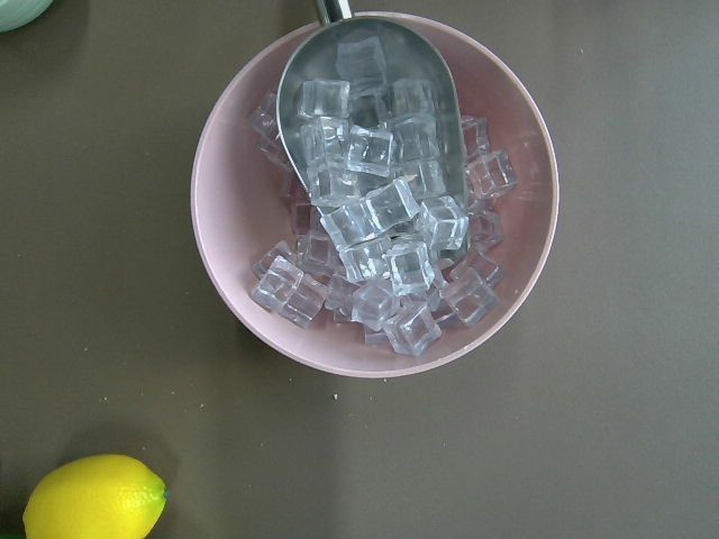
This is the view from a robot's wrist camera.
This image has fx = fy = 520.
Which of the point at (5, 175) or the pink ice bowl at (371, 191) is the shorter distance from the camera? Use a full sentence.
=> Between the point at (5, 175) and the pink ice bowl at (371, 191), the one more in the foreground is the pink ice bowl at (371, 191).
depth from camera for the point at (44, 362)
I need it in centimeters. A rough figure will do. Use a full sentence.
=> The camera is separated from the point at (44, 362) by 39 cm.
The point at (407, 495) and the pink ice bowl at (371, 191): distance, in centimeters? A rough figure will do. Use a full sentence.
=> The Euclidean distance from the point at (407, 495) to the pink ice bowl at (371, 191) measures 22 cm.
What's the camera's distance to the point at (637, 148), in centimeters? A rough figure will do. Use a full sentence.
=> From the viewpoint of this photo, the point at (637, 148) is 37 cm away.
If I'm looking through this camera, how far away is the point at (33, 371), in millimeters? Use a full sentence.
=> The point at (33, 371) appears at a camera distance of 389 mm.
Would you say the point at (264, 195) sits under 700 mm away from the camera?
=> yep
